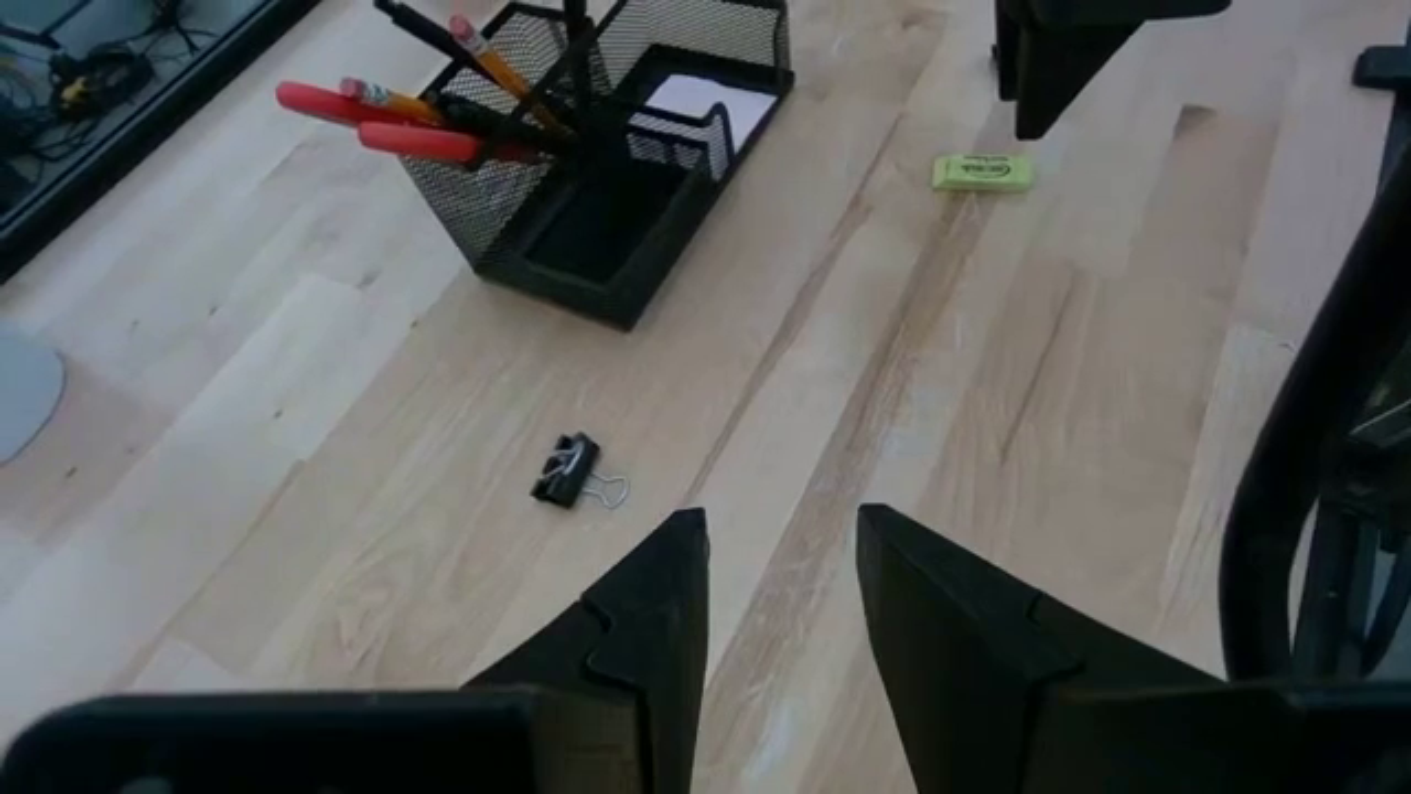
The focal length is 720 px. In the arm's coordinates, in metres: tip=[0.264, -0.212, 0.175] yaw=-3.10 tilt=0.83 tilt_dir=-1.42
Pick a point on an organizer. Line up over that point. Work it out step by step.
Organizer: at (569, 223)
Where the gripper would land: (796, 675)
Error right in the image ≈ -0.113 m
Error up in the image ≈ 0.239 m
Image right, in the arm's axes = (cos(yaw), sin(yaw)) = (cos(-3.10), sin(-3.10)) = (-0.999, -0.042)
Image up, in the arm's axes = (-sin(yaw), cos(yaw)) = (0.042, -0.999)
Move = error right × image right + error up × image up = -0.113 × (-0.999, -0.042) + 0.239 × (0.042, -0.999) = (0.123, -0.234) m
Target = tip + move = (0.264, -0.212) + (0.123, -0.234) = (0.387, -0.446) m
Distance to move = √(0.123² + (-0.234)²) = 0.264 m
Lined up before the move (within 0.02 m)? 0.264 ≥ 0.02, so no
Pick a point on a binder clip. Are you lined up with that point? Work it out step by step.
Binder clip: at (565, 477)
Where the gripper would land: (796, 675)
Error right in the image ≈ -0.100 m
Error up in the image ≈ 0.085 m
Image right, in the arm's axes = (cos(yaw), sin(yaw)) = (cos(-3.10), sin(-3.10)) = (-0.999, -0.042)
Image up, in the arm's axes = (-sin(yaw), cos(yaw)) = (0.042, -0.999)
Move = error right × image right + error up × image up = -0.100 × (-0.999, -0.042) + 0.085 × (0.042, -0.999) = (0.103, -0.081) m
Target = tip + move = (0.264, -0.212) + (0.103, -0.081) = (0.367, -0.293) m
Distance to move = √(0.103² + (-0.081)²) = 0.131 m
Lined up (within 0.02 m)? 0.131 ≥ 0.02, so no
